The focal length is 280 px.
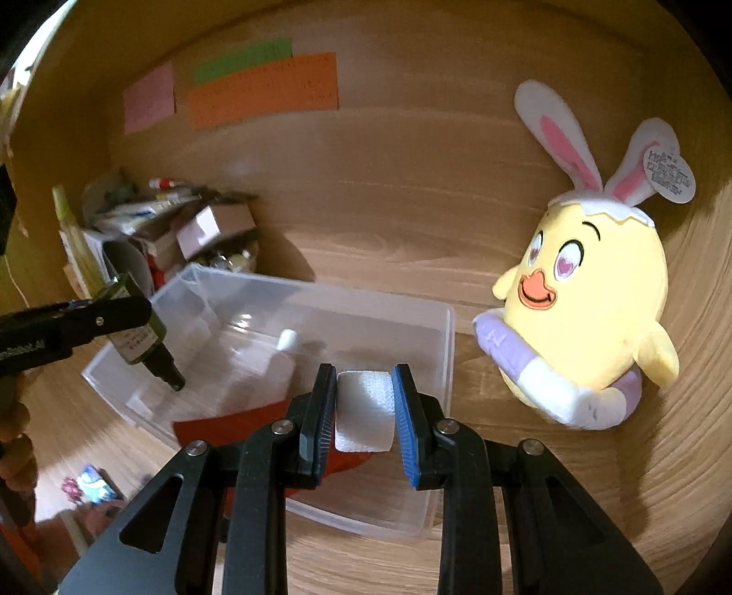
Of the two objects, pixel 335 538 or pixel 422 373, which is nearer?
pixel 335 538

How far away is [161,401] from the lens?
208 mm

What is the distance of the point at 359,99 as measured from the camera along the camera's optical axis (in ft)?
0.717

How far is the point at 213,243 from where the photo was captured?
0.945ft

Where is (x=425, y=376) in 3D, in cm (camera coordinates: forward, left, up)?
(23.6, -5.6, -6.3)

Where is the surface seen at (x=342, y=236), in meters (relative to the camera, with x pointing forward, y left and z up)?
(0.316, 0.021, 0.077)

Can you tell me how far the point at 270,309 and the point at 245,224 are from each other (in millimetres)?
131

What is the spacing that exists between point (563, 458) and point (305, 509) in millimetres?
206

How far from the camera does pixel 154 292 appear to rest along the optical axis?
0.979ft

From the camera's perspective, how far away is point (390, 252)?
1.024ft

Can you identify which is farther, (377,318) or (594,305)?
(377,318)

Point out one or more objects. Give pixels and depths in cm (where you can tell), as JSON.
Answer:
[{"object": "bottle", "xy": [137, 339], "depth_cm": 13.5}, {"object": "red card", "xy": [220, 428]}, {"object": "white tube", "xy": [286, 353], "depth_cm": 23.9}, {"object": "white foam block", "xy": [365, 408], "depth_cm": 11.0}]

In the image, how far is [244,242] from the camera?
0.321m

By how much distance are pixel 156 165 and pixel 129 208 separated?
0.339 feet

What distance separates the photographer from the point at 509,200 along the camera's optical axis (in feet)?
0.779

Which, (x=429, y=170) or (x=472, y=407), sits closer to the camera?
(x=472, y=407)

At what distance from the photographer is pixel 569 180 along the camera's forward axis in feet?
0.654

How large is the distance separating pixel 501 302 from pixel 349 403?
10.23 inches
